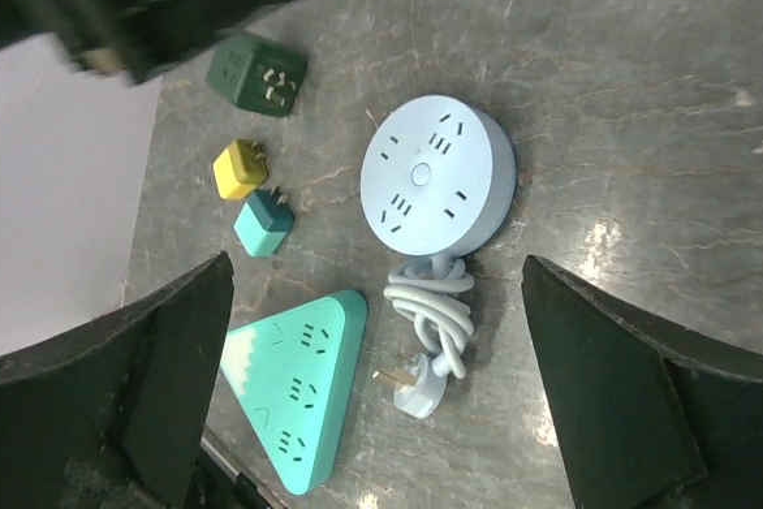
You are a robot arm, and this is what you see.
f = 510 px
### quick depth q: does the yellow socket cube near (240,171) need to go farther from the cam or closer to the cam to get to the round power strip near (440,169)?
Closer

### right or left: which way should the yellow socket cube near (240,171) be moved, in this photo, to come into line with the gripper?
Right

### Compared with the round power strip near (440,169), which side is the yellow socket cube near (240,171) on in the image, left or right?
Left

